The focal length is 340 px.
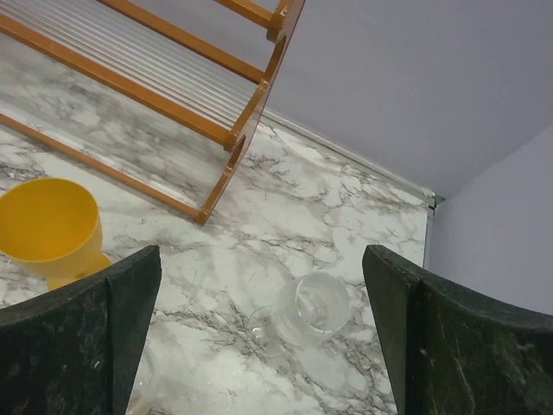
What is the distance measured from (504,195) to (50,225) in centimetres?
64.8

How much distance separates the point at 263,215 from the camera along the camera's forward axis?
0.56 metres

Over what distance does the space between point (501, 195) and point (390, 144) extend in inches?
8.19

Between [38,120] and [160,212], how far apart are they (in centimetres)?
23.5

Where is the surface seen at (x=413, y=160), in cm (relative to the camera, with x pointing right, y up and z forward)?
(26.7, 9.6, 66.8)

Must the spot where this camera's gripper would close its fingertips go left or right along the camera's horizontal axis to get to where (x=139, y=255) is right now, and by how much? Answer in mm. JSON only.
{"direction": "left", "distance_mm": 45}

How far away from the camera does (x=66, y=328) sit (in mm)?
80

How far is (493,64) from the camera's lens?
48.7 cm

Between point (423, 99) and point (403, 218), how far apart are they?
0.22 metres

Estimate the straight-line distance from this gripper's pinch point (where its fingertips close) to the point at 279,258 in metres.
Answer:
0.38

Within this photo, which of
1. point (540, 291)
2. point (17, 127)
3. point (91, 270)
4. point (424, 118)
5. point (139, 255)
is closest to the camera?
point (139, 255)

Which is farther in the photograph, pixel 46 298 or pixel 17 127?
pixel 17 127

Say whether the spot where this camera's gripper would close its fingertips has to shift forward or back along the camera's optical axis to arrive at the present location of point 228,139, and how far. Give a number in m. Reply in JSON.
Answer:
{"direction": "forward", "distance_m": 0.247}

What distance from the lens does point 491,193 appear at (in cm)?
59.3

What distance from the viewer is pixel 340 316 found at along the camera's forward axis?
481 millimetres

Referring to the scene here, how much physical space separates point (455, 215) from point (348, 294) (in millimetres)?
295

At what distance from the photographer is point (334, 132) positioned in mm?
675

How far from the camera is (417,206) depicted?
0.67 meters

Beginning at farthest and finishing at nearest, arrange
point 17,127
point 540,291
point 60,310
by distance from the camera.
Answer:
point 17,127 > point 540,291 > point 60,310

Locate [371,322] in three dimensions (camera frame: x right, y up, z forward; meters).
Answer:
(0.145, -0.176, 0.525)

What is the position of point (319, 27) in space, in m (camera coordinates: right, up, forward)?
(0.064, 0.282, 0.524)

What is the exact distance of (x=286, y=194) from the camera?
1.934 feet

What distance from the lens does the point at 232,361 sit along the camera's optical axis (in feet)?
1.44

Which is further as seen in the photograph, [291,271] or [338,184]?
[338,184]

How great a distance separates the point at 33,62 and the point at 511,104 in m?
0.77

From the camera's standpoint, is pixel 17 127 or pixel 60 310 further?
pixel 17 127

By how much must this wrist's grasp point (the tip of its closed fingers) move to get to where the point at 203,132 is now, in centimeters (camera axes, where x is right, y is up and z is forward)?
(-8.1, 10.8, 25.0)
